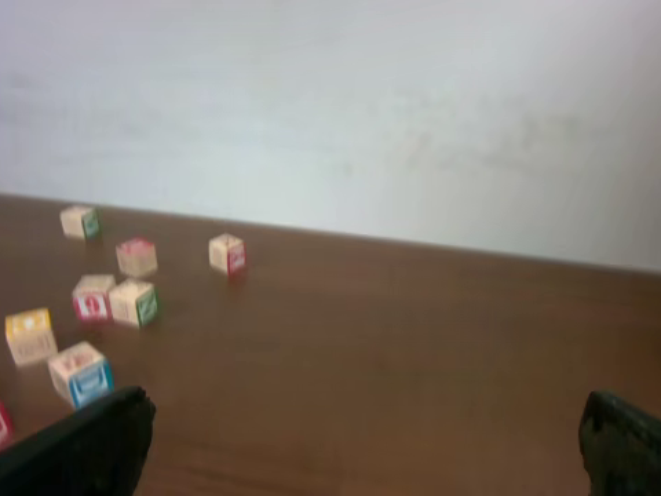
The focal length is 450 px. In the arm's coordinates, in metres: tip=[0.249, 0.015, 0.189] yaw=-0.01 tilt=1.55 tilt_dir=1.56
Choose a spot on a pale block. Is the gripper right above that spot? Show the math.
Pale block: at (81, 376)
Spot straight below the gripper: below the picture
Offset right in the picture ≈ -0.200 m
Offset up in the picture ≈ 0.184 m
Picture right, in the arm's axes = (cos(yaw), sin(yaw)) = (cos(-0.01), sin(-0.01)) = (1.000, -0.010)
Picture up, in the arm's axes = (-sin(yaw), cos(yaw)) = (0.010, 1.000)
Move = offset right × picture right + offset up × picture up = -0.200 × (1.000, -0.010) + 0.184 × (0.010, 1.000) = (-0.198, 0.186) m
Goal = tip + move = (0.249, 0.015) + (-0.198, 0.186) = (0.051, 0.201) m
Length of the move = √((-0.198)² + 0.186²) = 0.272 m
Lined up (within 0.02 m)? 0.272 ≥ 0.02, so no
